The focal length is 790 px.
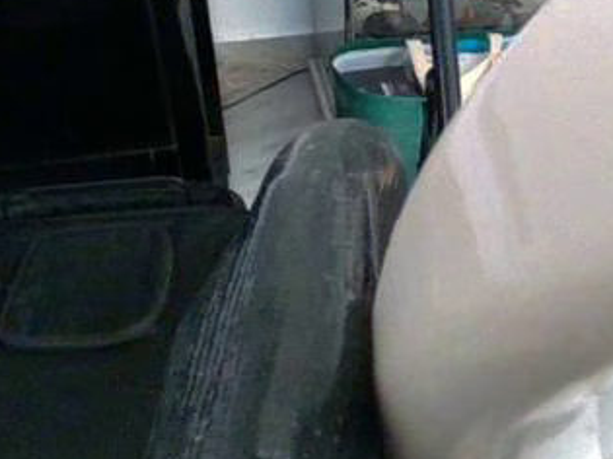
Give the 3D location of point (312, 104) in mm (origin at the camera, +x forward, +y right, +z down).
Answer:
(1476, 13, -237)

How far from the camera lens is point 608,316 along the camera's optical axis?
2.39 inches

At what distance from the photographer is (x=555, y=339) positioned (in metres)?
0.061

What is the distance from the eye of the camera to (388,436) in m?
0.066

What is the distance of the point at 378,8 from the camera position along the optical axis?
3.933ft

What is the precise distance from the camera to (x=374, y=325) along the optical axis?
0.065m

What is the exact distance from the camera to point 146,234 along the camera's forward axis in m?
0.899

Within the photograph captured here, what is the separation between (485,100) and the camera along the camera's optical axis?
0.065 m

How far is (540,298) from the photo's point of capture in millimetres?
61

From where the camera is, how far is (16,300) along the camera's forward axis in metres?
0.850

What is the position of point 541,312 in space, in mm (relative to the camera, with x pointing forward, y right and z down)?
(61, 18, 6)

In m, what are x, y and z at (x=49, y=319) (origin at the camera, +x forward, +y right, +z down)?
(0.828, -0.257, 0.089)
